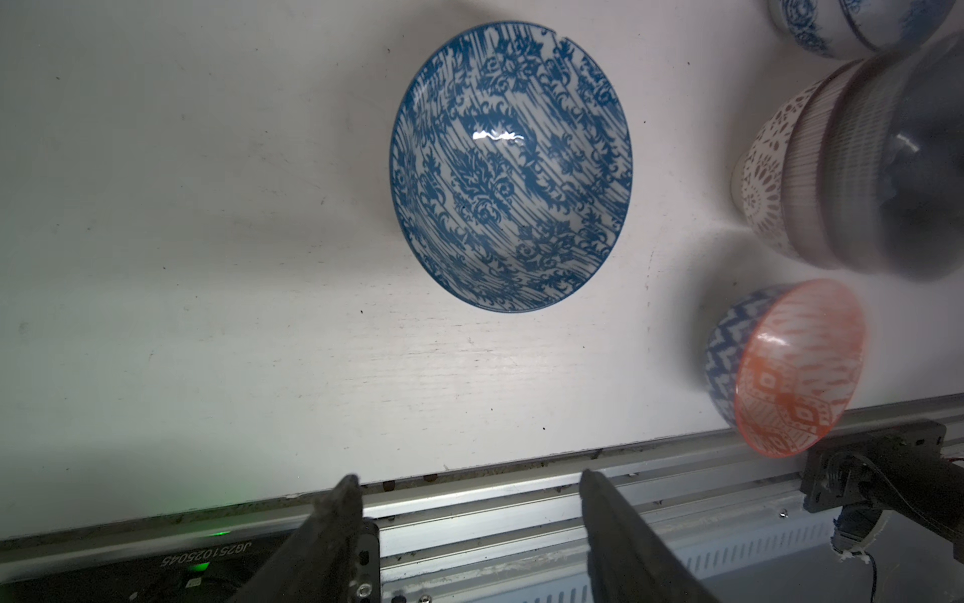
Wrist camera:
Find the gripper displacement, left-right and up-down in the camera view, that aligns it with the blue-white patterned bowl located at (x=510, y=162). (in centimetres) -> Right 2.0 centimeters, up 6.5 centimeters
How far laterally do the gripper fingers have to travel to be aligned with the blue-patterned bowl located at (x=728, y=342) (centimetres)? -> Right 16.8 centimeters
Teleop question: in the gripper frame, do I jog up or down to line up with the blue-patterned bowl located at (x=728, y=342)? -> Down
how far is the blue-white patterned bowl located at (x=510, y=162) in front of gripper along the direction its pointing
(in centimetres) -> 14.8 centimeters
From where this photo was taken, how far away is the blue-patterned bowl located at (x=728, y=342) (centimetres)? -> 22.5 centimeters
